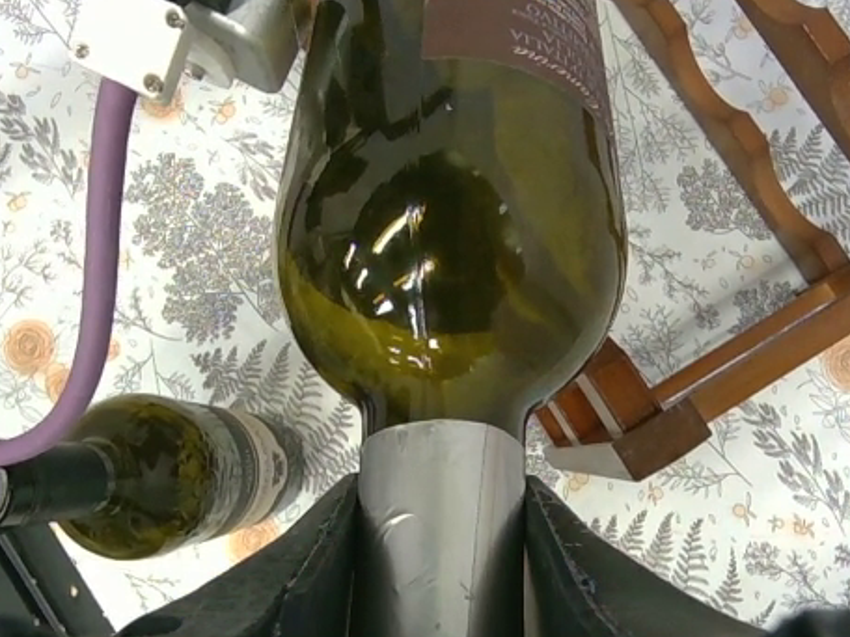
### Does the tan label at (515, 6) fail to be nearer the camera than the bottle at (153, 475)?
no

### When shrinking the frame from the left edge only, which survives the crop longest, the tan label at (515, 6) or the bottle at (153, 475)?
the tan label

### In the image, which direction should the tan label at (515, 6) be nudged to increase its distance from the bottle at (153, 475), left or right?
right

